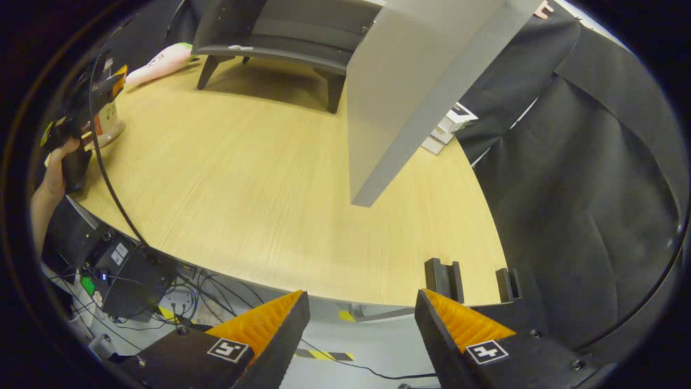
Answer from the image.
<question>depth from camera for point (372, 239)
A. 27.8 centimeters
B. 13.2 centimeters</question>
<answer>A. 27.8 centimeters</answer>
<question>Measure how far point (372, 239) and point (327, 252) are from each other.
A. 6.7 centimeters
B. 14.7 centimeters</question>
<answer>A. 6.7 centimeters</answer>
<question>What's the camera depth reading for point (432, 201)?
A. 37.5 centimeters
B. 18.5 centimeters</question>
<answer>A. 37.5 centimeters</answer>
<question>Along the optical axis, what's the offset from point (327, 252) to point (386, 239)?
A. 5.7 centimeters
B. 4.1 centimeters</question>
<answer>B. 4.1 centimeters</answer>
<question>Where along the depth axis is point (197, 209), counting from the camera?
A. 13.5 centimeters
B. 8.3 centimeters
C. 21.8 centimeters</question>
<answer>C. 21.8 centimeters</answer>
<question>Is the separation between point (390, 216) and the camera under 70 centimeters?
A. Yes
B. No</question>
<answer>A. Yes</answer>
